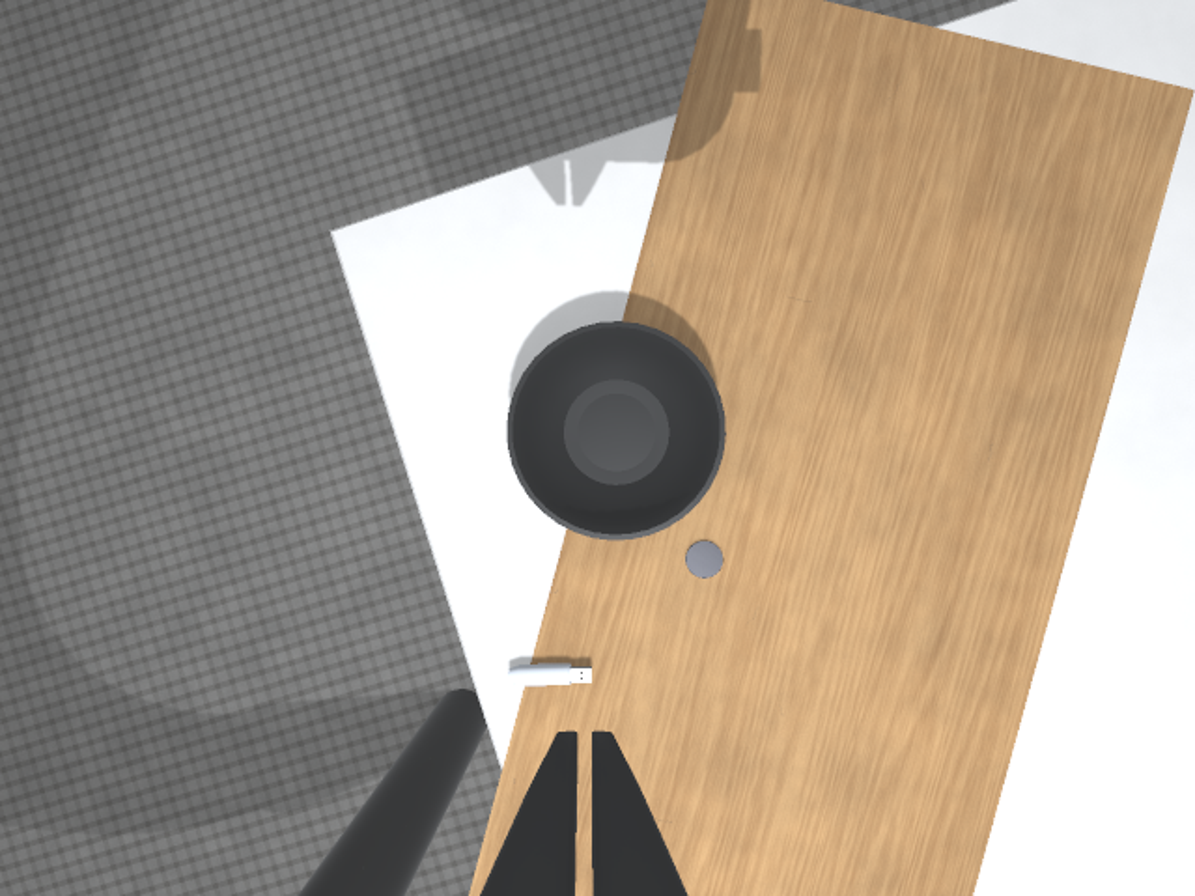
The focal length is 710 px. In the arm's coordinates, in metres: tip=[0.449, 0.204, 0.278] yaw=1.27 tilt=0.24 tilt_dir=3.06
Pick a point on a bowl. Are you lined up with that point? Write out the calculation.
Bowl: at (617, 430)
Going straight down, the gripper lands at: (612, 535)
Offset right in the image: about 0.002 m
Offset up in the image: about 0.060 m
Image right, in the arm's axes = (cos(yaw), sin(yaw)) = (cos(1.27), sin(1.27)) = (0.296, 0.955)
Image up, in the arm's axes = (-sin(yaw), cos(yaw)) = (-0.955, 0.296)
Move = offset right * image right + offset up * image up = 0.002 * (0.296, 0.955) + 0.060 * (-0.955, 0.296) = (-0.057, 0.020) m
New position = tip + move = (0.449, 0.204) + (-0.057, 0.020) = (0.392, 0.224) m
Distance to move = sqrt((-0.057)^2 + 0.020^2) = 0.060 m
Lined up (within 0.02 m)? 0.060 >= 0.02, so no
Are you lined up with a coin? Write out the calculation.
Coin: at (704, 559)
Going straight down, the gripper lands at: (612, 535)
Offset right in the image: about 0.052 m
Offset up in the image: about -0.013 m
Image right, in the arm's axes = (cos(yaw), sin(yaw)) = (cos(1.27), sin(1.27)) = (0.296, 0.955)
Image up, in the arm's axes = (-sin(yaw), cos(yaw)) = (-0.955, 0.296)
Move = offset right * image right + offset up * image up = 0.052 * (0.296, 0.955) + (-0.013) * (-0.955, 0.296) = (0.028, 0.046) m
New position = tip + move = (0.449, 0.204) + (0.028, 0.046) = (0.477, 0.250) m
Distance to move = sqrt(0.028^2 + 0.046^2) = 0.054 m
Lined up (within 0.02 m)? 0.054 >= 0.02, so no
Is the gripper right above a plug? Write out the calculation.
Plug: at (549, 674)
Going straight down, the gripper lands at: (612, 535)
Offset right in the image: about -0.036 m
Offset up in the image: about -0.077 m
Image right, in the arm's axes = (cos(yaw), sin(yaw)) = (cos(1.27), sin(1.27)) = (0.296, 0.955)
Image up, in the arm's axes = (-sin(yaw), cos(yaw)) = (-0.955, 0.296)
Move = offset right * image right + offset up * image up = -0.036 * (0.296, 0.955) + (-0.077) * (-0.955, 0.296) = (0.063, -0.057) m
New position = tip + move = (0.449, 0.204) + (0.063, -0.057) = (0.512, 0.147) m
Distance to move = sqrt(0.063^2 + (-0.057)^2) = 0.085 m
Lined up (within 0.02 m)? 0.085 >= 0.02, so no
